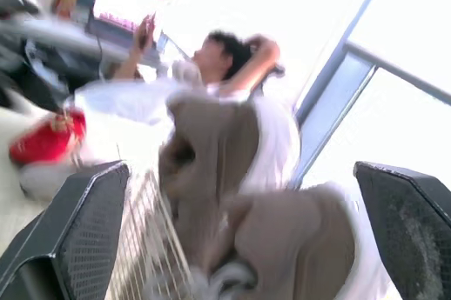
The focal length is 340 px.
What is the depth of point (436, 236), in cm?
6.8
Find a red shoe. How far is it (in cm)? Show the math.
Position in the image: (48, 143)
Endpoints: (17, 163), (85, 117)
Apparent span = √((85 − 17)² + (163 − 117)²) = 82 px
True span ≈ 13.4 cm
Distance = focal length × true span / apparent span = 340 × 13.4 / 82 = 55.6 cm
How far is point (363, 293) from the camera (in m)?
0.179
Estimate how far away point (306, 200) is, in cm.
21.2
